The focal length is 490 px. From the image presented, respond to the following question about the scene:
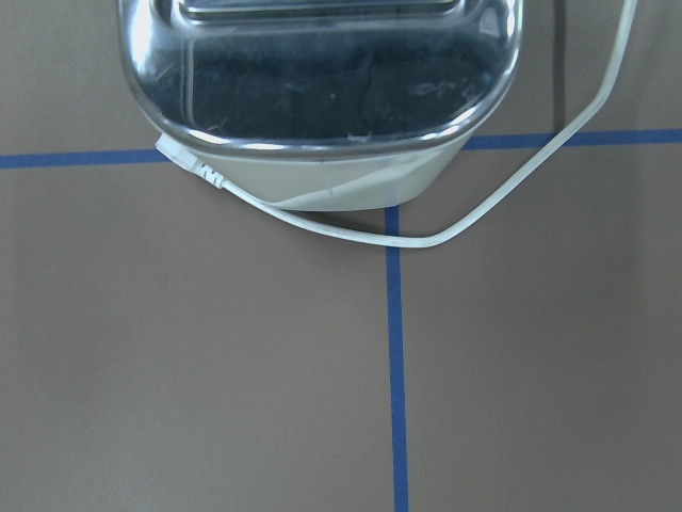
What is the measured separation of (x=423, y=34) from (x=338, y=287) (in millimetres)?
209

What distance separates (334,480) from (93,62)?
0.36 m

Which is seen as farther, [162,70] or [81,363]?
[81,363]

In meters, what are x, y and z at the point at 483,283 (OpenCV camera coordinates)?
(0.103, 0.018, 0.359)

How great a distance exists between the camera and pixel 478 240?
1.181 feet

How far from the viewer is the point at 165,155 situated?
0.35m

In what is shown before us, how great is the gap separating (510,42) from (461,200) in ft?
0.59

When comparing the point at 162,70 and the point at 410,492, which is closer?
the point at 162,70

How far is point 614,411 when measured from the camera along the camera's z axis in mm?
352

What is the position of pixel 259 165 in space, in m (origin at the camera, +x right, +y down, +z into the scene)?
(-0.031, -0.036, 0.191)

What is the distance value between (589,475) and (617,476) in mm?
20

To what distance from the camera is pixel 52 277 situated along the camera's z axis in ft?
1.22

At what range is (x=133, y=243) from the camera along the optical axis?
0.37 metres

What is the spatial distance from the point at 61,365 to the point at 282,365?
0.17 m

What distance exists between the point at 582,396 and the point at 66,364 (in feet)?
1.24

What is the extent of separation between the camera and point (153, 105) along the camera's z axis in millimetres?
186

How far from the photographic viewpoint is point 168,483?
362 mm

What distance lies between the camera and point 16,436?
0.37 metres

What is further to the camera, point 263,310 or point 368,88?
point 263,310

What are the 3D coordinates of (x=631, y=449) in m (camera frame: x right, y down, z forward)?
(0.207, 0.136, 0.351)

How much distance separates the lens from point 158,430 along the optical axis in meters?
0.36
